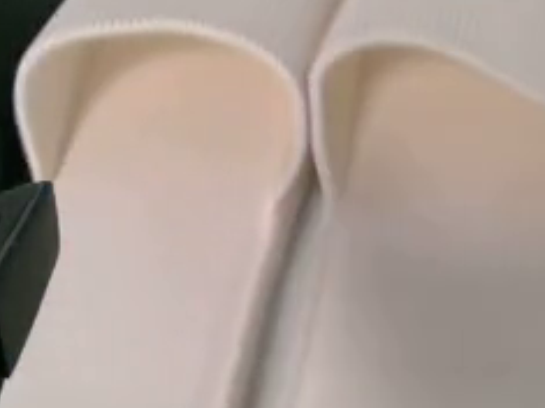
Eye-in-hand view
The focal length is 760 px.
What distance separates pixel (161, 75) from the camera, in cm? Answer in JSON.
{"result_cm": 29.0}
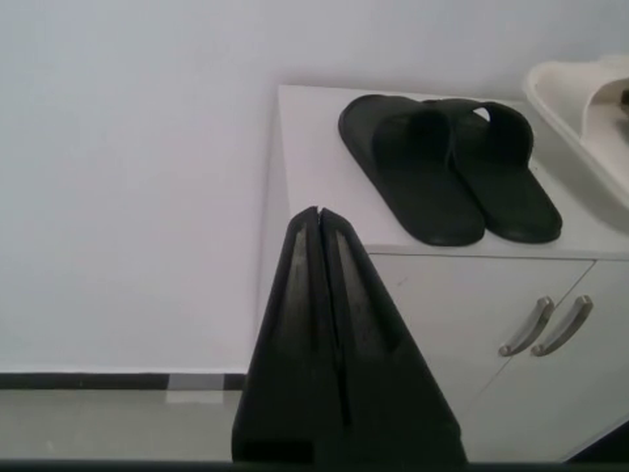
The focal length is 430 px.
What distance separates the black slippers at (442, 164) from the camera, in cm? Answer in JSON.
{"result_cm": 42.3}
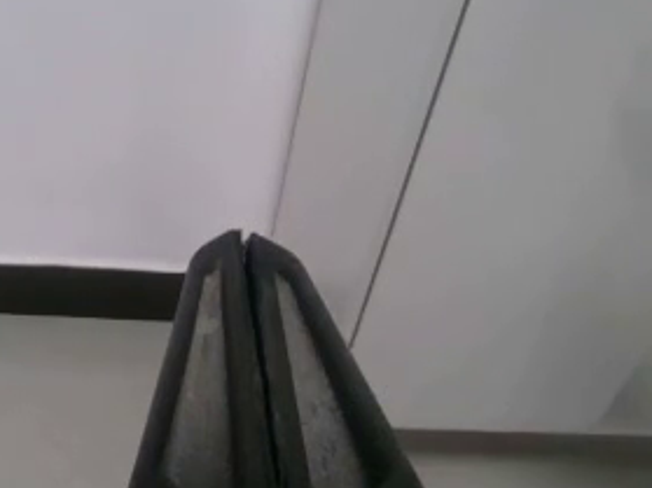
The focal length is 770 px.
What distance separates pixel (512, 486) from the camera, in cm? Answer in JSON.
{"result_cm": 87.2}
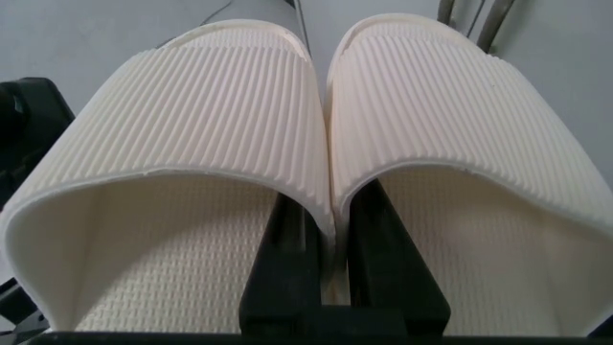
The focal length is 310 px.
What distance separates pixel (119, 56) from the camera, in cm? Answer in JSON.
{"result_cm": 128.8}
